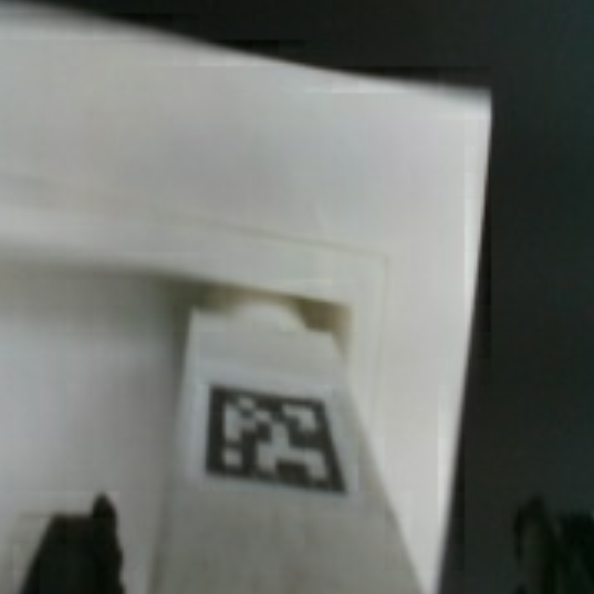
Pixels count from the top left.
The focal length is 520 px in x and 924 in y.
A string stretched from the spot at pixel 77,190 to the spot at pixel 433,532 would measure 0.087 metres.
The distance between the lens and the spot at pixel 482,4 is 0.137 metres.
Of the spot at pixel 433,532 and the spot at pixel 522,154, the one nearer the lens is the spot at pixel 433,532.
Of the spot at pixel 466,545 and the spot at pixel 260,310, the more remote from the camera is the spot at pixel 466,545.
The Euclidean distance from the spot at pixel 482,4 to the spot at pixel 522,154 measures 0.025 metres.
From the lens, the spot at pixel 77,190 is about 0.102 metres away.
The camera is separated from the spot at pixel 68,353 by 0.133 metres.
